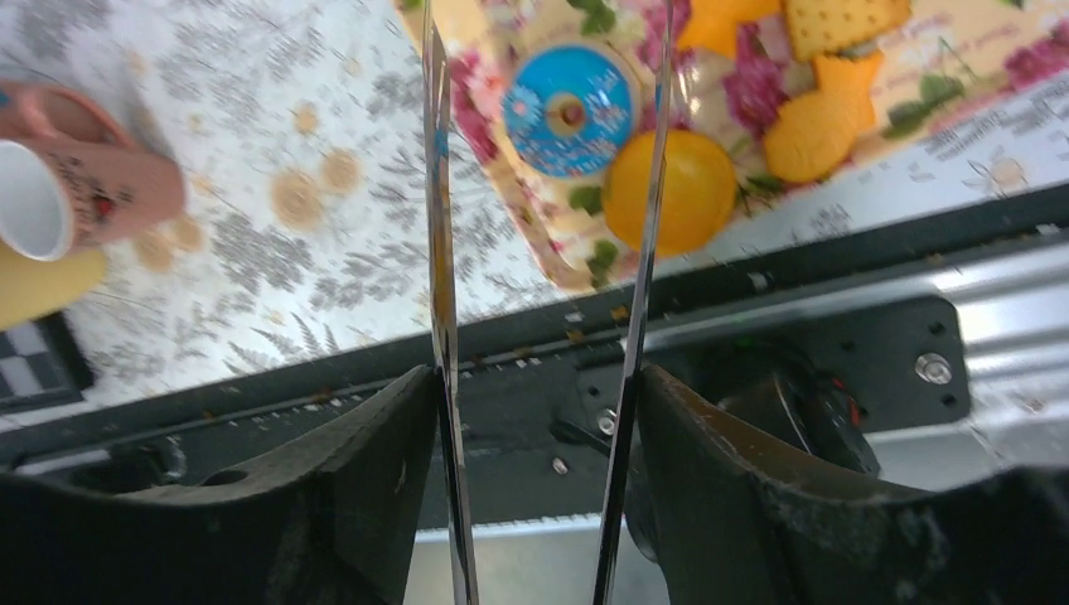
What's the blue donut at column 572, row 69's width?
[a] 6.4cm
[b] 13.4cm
a
